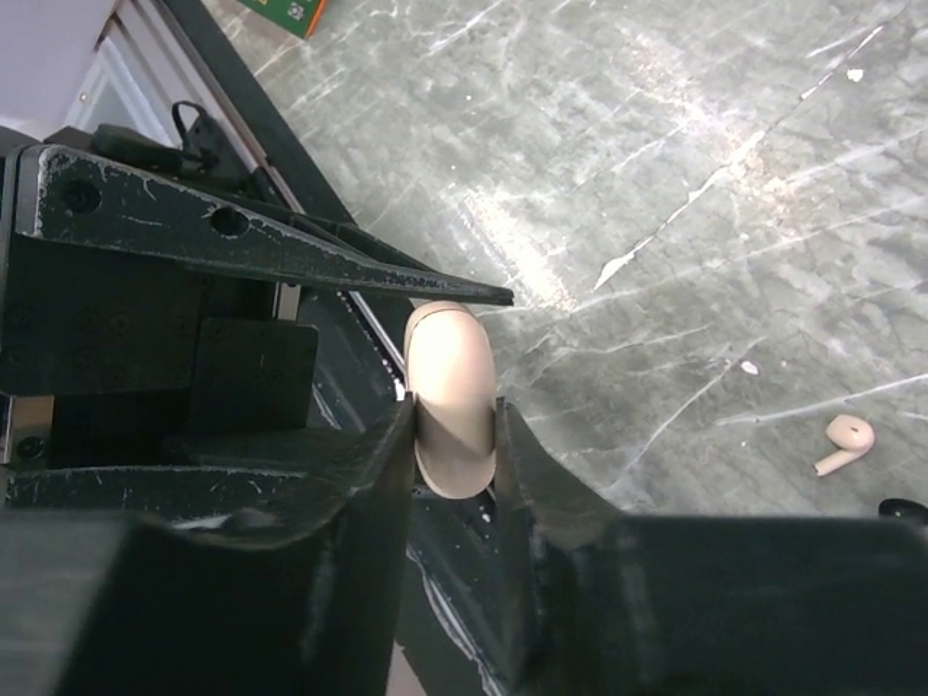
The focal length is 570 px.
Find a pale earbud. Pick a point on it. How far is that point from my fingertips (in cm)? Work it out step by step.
Where the fingertips would meet: at (454, 416), depth ≈ 14.9 cm
Pale earbud: at (851, 434), depth ≈ 25.1 cm
Forward = object depth − fingertip depth = 25.1 − 14.9 = 10.2 cm
Right of the fingertips ≈ 17.3 cm
Down from the fingertips ≈ 2.1 cm
Straight-line distance = √(forward² + right² + down²) = √(10.2² + 17.3² + 2.1²) = 20.2 cm
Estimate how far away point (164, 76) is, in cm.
52.7
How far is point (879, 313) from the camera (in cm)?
25.5
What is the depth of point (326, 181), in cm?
42.9
